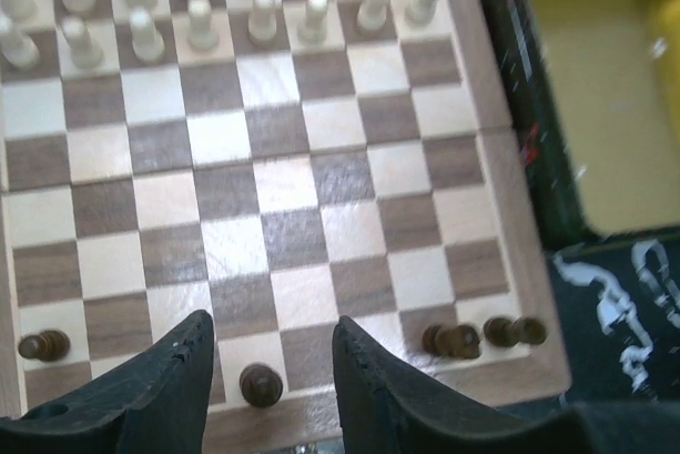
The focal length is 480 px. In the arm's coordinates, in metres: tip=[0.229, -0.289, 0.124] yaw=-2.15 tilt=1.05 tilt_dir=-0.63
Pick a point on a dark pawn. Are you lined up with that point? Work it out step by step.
Dark pawn: at (259, 380)
Spot straight below the gripper: (258, 335)
Gap right in the image ≈ 0.001 m
Gap up in the image ≈ -0.021 m
Image right, in the arm's axes = (cos(yaw), sin(yaw)) = (cos(-2.15), sin(-2.15)) = (-0.547, -0.837)
Image up, in the arm's axes = (-sin(yaw), cos(yaw)) = (0.837, -0.547)
Move = gap right × image right + gap up × image up = 0.001 × (-0.547, -0.837) + (-0.021) × (0.837, -0.547) = (-0.018, 0.011) m
New position = tip + move = (0.229, -0.289) + (-0.018, 0.011) = (0.211, -0.278) m
Distance to move = √((-0.018)² + 0.011²) = 0.021 m
Lined up (within 0.02 m)? 0.021 ≥ 0.02, so no
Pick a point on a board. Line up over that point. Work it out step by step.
Board: at (275, 185)
Spot straight below the gripper: (258, 335)
Gap right in the image ≈ 0.009 m
Gap up in the image ≈ 0.076 m
Image right, in the arm's axes = (cos(yaw), sin(yaw)) = (cos(-2.15), sin(-2.15)) = (-0.547, -0.837)
Image up, in the arm's axes = (-sin(yaw), cos(yaw)) = (0.837, -0.547)
Move = gap right × image right + gap up × image up = 0.009 × (-0.547, -0.837) + 0.076 × (0.837, -0.547) = (0.059, -0.049) m
New position = tip + move = (0.229, -0.289) + (0.059, -0.049) = (0.288, -0.338) m
Distance to move = √(0.059² + (-0.049)²) = 0.077 m
Lined up already (within 0.02 m)? 0.077 ≥ 0.02, so no
